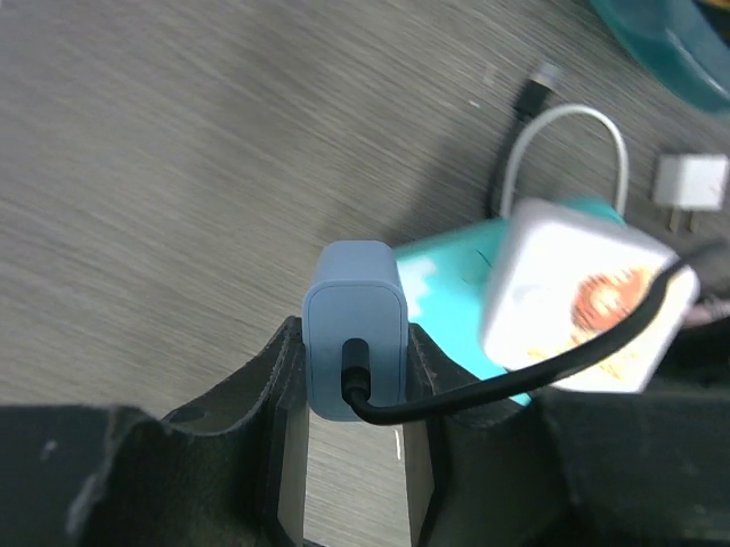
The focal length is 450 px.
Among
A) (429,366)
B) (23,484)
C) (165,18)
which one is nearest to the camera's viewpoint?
(23,484)

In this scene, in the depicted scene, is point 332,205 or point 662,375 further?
point 332,205

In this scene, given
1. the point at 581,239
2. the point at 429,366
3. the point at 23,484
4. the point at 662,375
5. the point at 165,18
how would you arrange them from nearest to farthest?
the point at 23,484 < the point at 429,366 < the point at 581,239 < the point at 662,375 < the point at 165,18

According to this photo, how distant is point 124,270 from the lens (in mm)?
269

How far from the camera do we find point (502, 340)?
0.513ft

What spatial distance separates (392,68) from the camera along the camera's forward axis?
24.9 cm

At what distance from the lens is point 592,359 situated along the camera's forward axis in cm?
8.0

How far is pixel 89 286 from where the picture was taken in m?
0.270

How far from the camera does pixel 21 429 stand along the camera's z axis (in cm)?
3.4

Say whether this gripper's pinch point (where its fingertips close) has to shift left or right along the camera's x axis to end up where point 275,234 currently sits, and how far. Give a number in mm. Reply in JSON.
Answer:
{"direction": "left", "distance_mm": 51}

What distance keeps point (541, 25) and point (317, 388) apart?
0.827 feet

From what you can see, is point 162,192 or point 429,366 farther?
point 162,192

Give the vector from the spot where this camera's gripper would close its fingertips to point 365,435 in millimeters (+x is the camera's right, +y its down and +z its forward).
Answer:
(3, 92, 157)

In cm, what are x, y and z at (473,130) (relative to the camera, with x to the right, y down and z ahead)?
(6.3, -8.5, 26.0)

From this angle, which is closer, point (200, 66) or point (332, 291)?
point (332, 291)

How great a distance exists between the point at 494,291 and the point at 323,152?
0.474 feet

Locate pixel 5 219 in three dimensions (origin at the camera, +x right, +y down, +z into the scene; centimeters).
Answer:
(-21.0, -3.3, 25.7)

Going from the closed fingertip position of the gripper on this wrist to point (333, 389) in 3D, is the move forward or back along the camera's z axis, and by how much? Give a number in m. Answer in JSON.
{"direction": "back", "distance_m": 0.061}

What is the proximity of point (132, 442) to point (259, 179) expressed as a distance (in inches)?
9.51

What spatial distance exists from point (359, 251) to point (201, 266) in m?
0.166

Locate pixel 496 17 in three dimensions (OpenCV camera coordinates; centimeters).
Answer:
(7.2, -14.3, 24.6)

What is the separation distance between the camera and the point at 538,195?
0.272 metres

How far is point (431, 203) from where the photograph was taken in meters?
0.270

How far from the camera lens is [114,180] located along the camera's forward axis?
0.256m

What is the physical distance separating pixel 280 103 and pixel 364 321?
0.590 ft

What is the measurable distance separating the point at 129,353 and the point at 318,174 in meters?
0.165

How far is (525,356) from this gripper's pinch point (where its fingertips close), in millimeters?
61
